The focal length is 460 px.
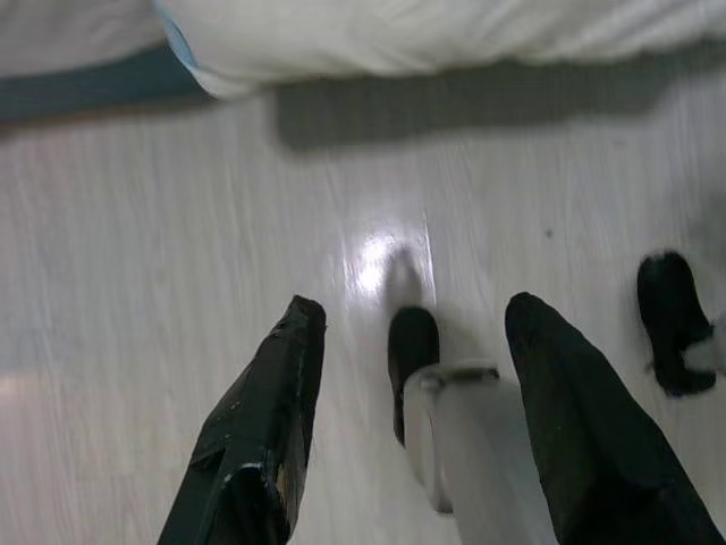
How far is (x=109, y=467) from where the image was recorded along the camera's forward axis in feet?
2.229

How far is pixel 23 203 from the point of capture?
0.659 m

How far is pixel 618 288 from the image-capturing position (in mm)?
625

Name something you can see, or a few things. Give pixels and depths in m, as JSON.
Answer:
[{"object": "floor", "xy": [149, 260], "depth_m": 0.655}]

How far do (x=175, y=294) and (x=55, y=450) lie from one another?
30.2cm

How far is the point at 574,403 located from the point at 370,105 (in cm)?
61.2

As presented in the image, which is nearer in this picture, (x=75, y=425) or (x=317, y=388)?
(x=317, y=388)

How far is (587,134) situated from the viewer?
0.617 metres

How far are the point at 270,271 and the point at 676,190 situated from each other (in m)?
0.561

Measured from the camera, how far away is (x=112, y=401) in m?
0.673

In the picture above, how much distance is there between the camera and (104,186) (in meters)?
0.651

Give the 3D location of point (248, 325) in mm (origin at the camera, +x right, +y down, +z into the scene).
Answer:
(-167, 74, 655)

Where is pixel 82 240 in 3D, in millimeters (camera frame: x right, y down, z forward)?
(-407, -47, 659)

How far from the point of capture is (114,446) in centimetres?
67.6

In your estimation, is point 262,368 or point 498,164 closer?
point 262,368

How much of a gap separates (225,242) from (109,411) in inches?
11.91

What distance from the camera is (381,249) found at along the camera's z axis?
0.642 meters
